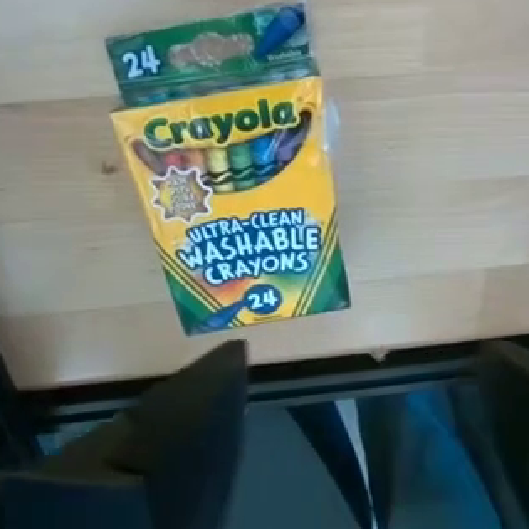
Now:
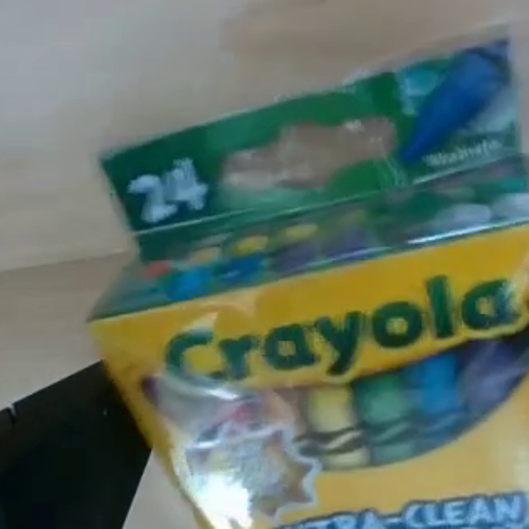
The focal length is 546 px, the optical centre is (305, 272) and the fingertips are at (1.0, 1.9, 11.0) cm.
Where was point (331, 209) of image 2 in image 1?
[221, 76]
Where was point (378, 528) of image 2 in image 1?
[239, 228]
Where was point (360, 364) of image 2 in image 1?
[231, 138]
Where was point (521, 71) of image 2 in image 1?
[309, 19]
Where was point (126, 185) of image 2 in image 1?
[120, 57]
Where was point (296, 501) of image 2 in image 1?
[201, 211]
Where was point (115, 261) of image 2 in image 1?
[107, 99]
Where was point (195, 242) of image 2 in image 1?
[151, 89]
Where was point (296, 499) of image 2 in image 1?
[201, 210]
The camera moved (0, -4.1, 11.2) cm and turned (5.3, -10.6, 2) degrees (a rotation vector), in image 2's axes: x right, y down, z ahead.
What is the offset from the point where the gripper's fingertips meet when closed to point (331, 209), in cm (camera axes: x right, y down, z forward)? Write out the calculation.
In image 1: (221, 76)
Lens distortion: small
With the camera's turn undone = (221, 76) rotated by (-5.3, 10.6, -2) degrees = (318, 135)
Parallax in y = 135 − 209 = -74 px
Pixels from centre = 135 − 272 = -137 px
Depth = (focal length × move down − pixels from centre × move ahead) ÷ parallax = (546 × (-4.1) − (-137) × 11.2) ÷ (-74) = (-2238.6 − (-1534.4)) ÷ (-74) = -704.2 ÷ (-74) = 9.5 cm
Right of the camera = (x − centre x) × depth ÷ focal length = (331 − 305) × 9.5 ÷ 546 = 0.5 cm
Down from the camera = (y − centre y) × depth ÷ focal length = (209 − 272) × 9.5 ÷ 546 = -1.1 cm
From the fingertips = (right, down, depth) − fingertips = (0.5, -1.1, 9.5) − (1.0, 1.9, 11.0) = (-0.5, -3.0, -1.5) cm
Between the fingers? no
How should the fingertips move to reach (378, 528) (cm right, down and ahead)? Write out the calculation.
In image 1: (239, 228)
Lens distortion: small
With the camera's turn undone = (239, 228) rotated by (-5.3, 10.6, -2) degrees = (340, 279)
Parallax in y = 279 − 528 = -249 px
Pixels from centre = 279 − 272 = 7 px
Depth = (focal length × move down − pixels from centre × move ahead) ÷ parallax = (546 × (-4.1) − 7 × 11.2) ÷ (-249) = (-2238.6 − 78.4) ÷ (-249) = -2317 ÷ (-249) = 9.3 cm
Right of the camera = (x − centre x) × depth ÷ focal length = (378 − 305) × 9.3 ÷ 546 = 1.2 cm
Down from the camera = (y − centre y) × depth ÷ focal length = (528 − 272) × 9.3 ÷ 546 = 4.4 cm
From the fingertips = (right, down, depth) − fingertips = (1.2, 4.4, 9.3) − (1.0, 1.9, 11.0) = (0.2, 2.5, -1.7) cm
Between the fingers? maybe
